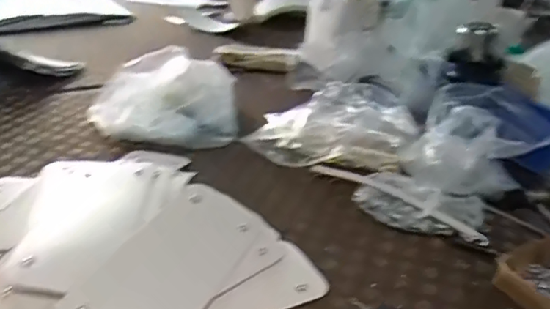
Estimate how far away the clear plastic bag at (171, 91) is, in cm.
104.0
